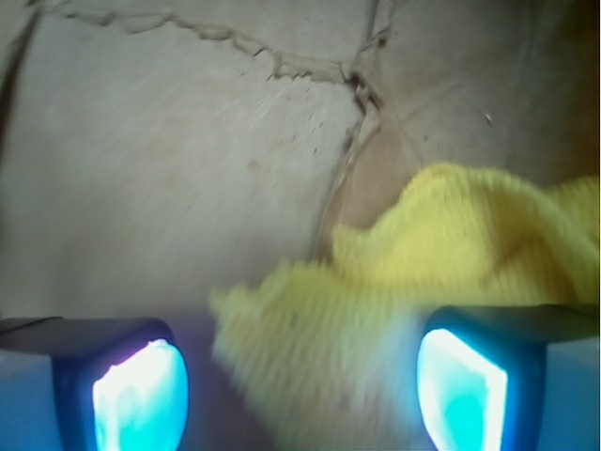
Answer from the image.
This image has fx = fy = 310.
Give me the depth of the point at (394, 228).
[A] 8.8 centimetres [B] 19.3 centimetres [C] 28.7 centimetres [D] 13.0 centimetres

A

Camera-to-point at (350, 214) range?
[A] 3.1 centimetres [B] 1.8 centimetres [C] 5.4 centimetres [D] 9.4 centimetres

D

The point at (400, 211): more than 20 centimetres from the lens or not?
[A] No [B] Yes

A

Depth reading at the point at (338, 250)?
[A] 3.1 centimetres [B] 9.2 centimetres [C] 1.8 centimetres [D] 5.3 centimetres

B

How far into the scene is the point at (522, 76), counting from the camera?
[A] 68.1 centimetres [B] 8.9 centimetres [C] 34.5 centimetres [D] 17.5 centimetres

B

